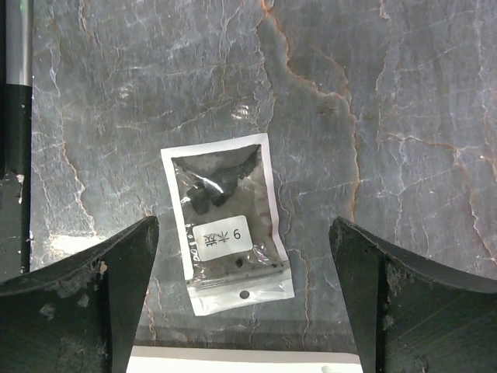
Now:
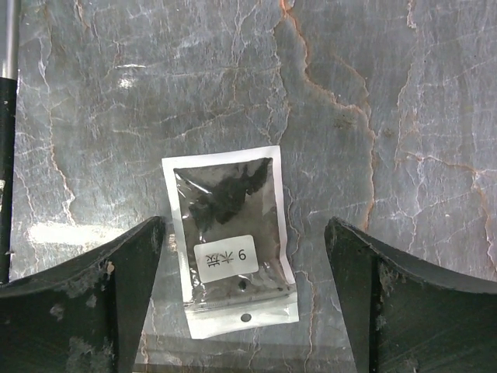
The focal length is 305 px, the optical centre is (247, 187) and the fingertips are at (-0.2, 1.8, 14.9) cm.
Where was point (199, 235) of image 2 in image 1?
[196, 218]
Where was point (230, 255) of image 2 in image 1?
[226, 234]
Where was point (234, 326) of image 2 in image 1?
[233, 303]
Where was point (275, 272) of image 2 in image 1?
[268, 250]
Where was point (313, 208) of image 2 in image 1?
[302, 190]
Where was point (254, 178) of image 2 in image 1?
[245, 163]
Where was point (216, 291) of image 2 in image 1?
[215, 268]
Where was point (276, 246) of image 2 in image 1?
[268, 226]
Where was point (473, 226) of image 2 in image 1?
[457, 201]
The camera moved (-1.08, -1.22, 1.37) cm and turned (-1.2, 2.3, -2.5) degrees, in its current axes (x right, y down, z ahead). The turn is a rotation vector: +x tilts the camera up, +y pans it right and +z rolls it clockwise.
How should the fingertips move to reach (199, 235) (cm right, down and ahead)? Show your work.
In image 1: (196, 218)
Lens distortion: small
Without the rotation = (196, 218) rotated by (1.2, -2.3, 2.5) degrees = (182, 209)
Shift in y = 209 - 235 = -26 px
Pixels from centre = 209 - 187 = 22 px
Depth = (focal length * move down - pixels from centre * move ahead) / shift = (305 * (-1.22) - 22 * 1.37) / (-26) = (-372.1 - 30.14) / (-26) = -402.24 / (-26) = 15.5 cm
Right of the camera = (x - centre x) * depth / focal length = (199 - 247) * 15.5 / 305 = -2.4 cm
Down from the camera = (y - centre y) * depth / focal length = (235 - 187) * 15.5 / 305 = 2.4 cm
From the fingertips = (right, down, depth) - fingertips = (-2.4, 2.4, 15.5) - (-0.2, 1.8, 14.9) = (-2.2, 0.6, 0.6) cm
Is that point where the fingertips would close? maybe
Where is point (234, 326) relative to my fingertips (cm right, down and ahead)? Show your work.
In image 1: (233, 303)
Lens distortion: small
Without the rotation = (233, 303) rotated by (1.2, -2.3, 2.5) degrees = (216, 295)
Shift in y = 295 - 326 = -31 px
Pixels from centre = 295 - 187 = 108 px
Depth = (focal length * move down - pixels from centre * move ahead) / shift = (305 * (-1.22) - 108 * 1.37) / (-31) = (-372.1 - 147.96) / (-31) = -520.06 / (-31) = 16.8 cm
Right of the camera = (x - centre x) * depth / focal length = (234 - 247) * 16.8 / 305 = -0.7 cm
Down from the camera = (y - centre y) * depth / focal length = (326 - 187) * 16.8 / 305 = 7.7 cm
From the fingertips = (right, down, depth) - fingertips = (-0.7, 7.7, 16.8) - (-0.2, 1.8, 14.9) = (-0.5, 5.9, 1.9) cm
Is that point where the fingertips would close? no
